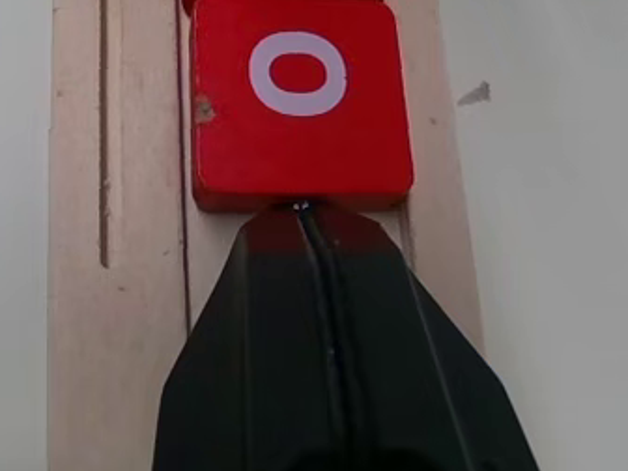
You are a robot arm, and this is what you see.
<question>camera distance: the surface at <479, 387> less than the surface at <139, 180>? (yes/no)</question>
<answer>yes</answer>
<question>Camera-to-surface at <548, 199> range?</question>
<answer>121 mm</answer>
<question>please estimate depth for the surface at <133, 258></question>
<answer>97 mm</answer>
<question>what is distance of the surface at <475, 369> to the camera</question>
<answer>71 mm</answer>
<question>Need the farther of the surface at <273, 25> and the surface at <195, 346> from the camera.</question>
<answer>the surface at <273, 25></answer>
